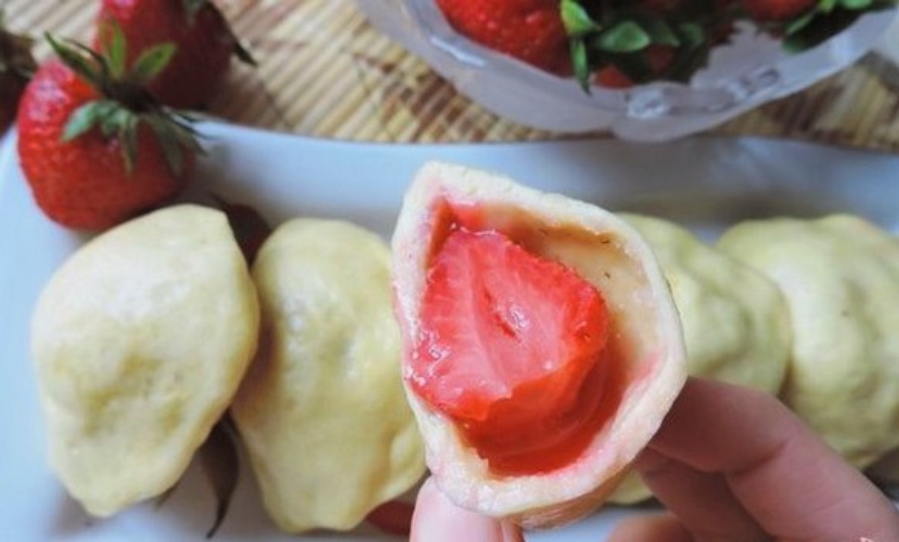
| the fresh strawberry near (504, 336)_width (cm) | 3 |
| farther from viewpoint the whole strawberry near (100, 137) vs the dough near (627, 317) | whole strawberry |
| the pale yellow dumpling near (328, 379) longest visible dimension (cm) | 7 |
